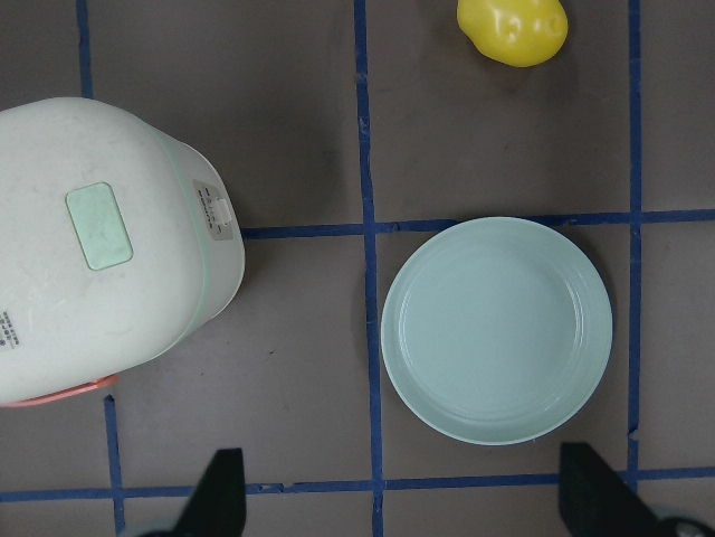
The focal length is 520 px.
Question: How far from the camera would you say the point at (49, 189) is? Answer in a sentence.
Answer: The estimated depth of the point at (49, 189) from the camera is 28.1 cm.

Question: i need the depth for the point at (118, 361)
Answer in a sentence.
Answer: From where the picture was taken, the point at (118, 361) is about 30.1 cm away.

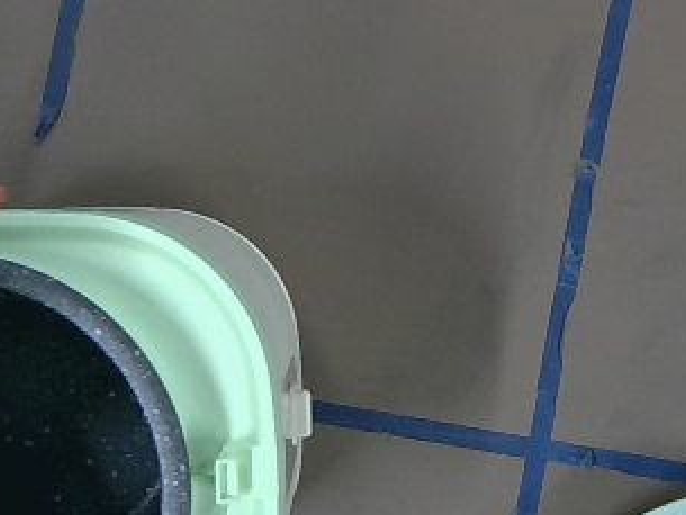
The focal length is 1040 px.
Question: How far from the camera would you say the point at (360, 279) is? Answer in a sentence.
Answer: The estimated depth of the point at (360, 279) from the camera is 47.0 cm.

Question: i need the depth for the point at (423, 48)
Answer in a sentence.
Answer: From where the picture was taken, the point at (423, 48) is about 45.9 cm away.

